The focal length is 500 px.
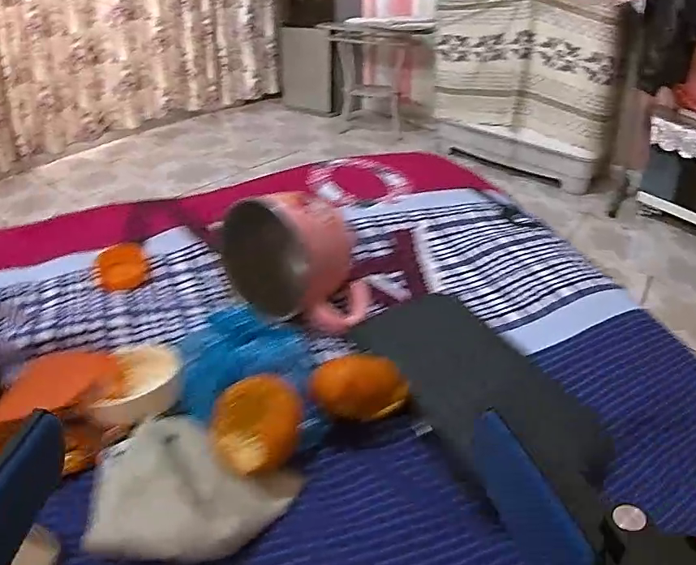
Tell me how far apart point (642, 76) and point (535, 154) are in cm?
57.8

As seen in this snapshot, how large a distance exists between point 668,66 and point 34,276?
188.7 centimetres

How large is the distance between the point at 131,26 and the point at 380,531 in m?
2.55

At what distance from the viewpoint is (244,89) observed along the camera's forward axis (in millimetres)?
2729

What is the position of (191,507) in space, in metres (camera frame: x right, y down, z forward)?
(-0.058, 0.088, 0.174)

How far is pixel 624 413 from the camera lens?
253mm

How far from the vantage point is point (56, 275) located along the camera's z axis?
324mm

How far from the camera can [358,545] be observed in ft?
0.63

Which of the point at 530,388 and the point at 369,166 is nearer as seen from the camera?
the point at 530,388

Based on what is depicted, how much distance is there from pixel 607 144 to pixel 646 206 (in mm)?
299

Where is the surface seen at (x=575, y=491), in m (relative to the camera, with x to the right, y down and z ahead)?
(0.042, 0.037, 0.078)

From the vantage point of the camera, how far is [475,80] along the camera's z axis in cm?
189.4

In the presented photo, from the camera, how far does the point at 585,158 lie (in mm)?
1789

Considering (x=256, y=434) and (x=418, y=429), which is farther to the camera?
(x=418, y=429)

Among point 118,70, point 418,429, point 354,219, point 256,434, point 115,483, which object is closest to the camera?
point 115,483

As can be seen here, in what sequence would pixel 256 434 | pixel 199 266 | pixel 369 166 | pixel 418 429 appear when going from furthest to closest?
pixel 369 166 > pixel 199 266 > pixel 418 429 > pixel 256 434

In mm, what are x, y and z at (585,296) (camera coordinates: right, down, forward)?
(173, 10, 336)

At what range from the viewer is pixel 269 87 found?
284.1cm

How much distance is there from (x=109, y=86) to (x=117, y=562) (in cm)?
248.2

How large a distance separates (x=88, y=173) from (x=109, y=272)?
1.89 m

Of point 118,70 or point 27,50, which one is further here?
point 118,70

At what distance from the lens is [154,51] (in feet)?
7.32

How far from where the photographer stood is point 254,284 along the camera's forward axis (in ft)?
1.03
